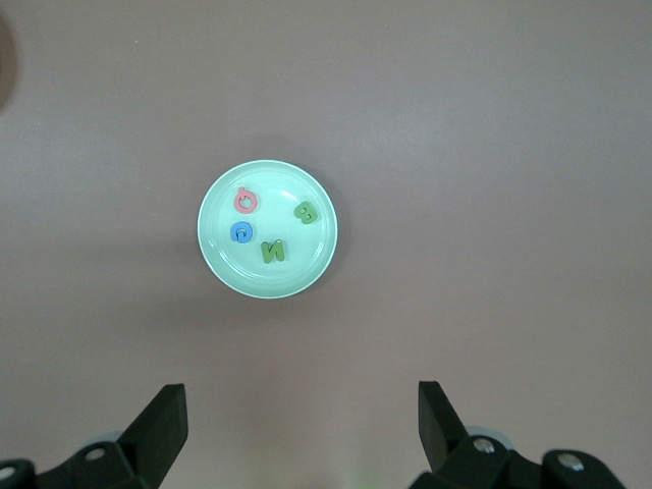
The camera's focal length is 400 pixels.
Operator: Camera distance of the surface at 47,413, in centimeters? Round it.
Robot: Roughly 63 cm.
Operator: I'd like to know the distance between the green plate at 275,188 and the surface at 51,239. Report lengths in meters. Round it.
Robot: Roughly 0.35 m.
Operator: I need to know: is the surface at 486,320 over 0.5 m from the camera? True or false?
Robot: True.
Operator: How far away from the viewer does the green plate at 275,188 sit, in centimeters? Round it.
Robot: Roughly 57 cm.
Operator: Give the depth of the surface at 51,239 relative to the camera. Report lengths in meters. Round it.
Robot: Roughly 0.59 m.
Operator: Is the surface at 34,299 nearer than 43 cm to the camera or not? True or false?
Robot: False.
